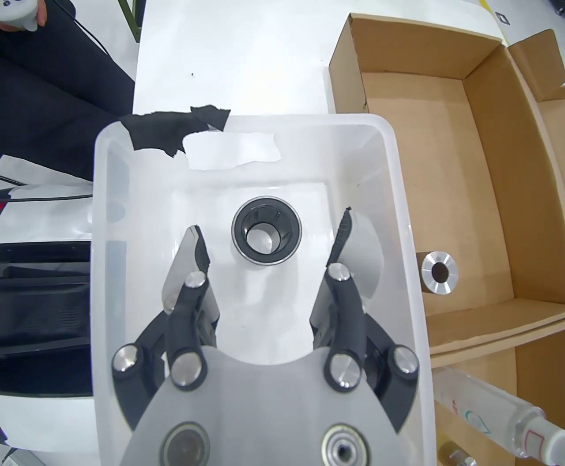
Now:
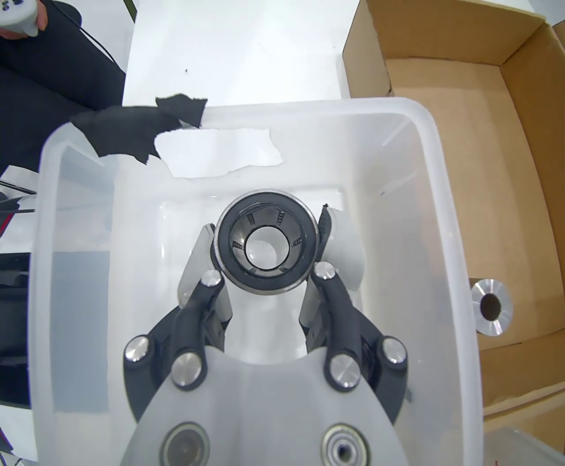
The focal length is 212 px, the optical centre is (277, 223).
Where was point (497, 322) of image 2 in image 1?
[446, 284]
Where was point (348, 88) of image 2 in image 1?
[332, 96]
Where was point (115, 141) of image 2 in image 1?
[153, 139]
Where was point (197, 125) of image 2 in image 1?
[221, 129]
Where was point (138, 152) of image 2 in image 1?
[169, 148]
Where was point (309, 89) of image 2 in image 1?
[300, 96]
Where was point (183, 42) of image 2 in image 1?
[189, 48]
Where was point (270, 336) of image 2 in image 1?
[269, 303]
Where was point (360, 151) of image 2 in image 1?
[342, 152]
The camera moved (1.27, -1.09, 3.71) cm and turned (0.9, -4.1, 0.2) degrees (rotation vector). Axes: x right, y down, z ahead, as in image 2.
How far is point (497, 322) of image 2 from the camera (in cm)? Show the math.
In image 1: (446, 284)
Lens distortion: too large to triangulate
Depth ≈ 12.7 cm
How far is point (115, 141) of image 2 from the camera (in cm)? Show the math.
In image 1: (153, 139)
Lens distortion: too large to triangulate
Depth ≈ 11.0 cm
